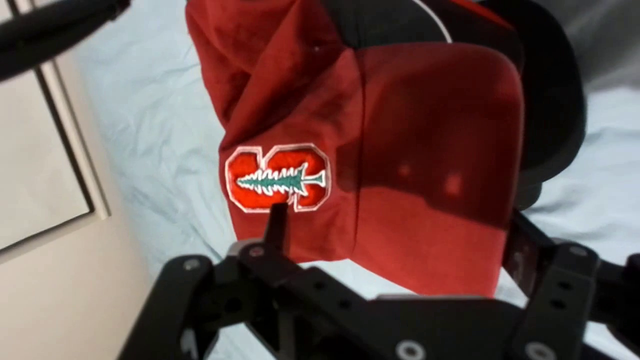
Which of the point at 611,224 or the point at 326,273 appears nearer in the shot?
the point at 326,273

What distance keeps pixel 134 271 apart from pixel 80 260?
0.202 metres

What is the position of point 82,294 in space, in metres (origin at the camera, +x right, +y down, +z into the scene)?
(-0.916, 0.435, 1.405)

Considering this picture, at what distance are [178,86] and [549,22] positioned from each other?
0.562 m

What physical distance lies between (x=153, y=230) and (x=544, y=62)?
1027 millimetres

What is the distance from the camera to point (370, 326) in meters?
0.076

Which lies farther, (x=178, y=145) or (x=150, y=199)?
(x=150, y=199)

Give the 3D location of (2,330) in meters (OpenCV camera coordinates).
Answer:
(-1.077, 0.504, 1.237)

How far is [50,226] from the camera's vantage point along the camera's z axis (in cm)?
140.4

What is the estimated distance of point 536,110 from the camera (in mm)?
287

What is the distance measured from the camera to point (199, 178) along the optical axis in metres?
0.725

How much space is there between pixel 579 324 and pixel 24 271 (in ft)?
5.456

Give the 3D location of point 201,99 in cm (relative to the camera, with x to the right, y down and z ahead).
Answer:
(-20.2, -13.6, 61.2)

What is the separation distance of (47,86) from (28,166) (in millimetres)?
301

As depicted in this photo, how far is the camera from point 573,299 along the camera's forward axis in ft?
0.284

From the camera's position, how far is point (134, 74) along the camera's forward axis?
0.728 metres

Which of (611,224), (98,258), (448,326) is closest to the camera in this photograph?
(448,326)

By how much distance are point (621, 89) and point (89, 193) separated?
1.680 metres

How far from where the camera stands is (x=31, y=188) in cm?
135.2

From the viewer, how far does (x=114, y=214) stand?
1495 mm

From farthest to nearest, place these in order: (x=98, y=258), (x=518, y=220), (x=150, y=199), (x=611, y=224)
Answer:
(x=98, y=258) > (x=150, y=199) > (x=611, y=224) > (x=518, y=220)

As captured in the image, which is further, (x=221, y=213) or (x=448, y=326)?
(x=221, y=213)

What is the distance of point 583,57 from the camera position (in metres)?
0.262
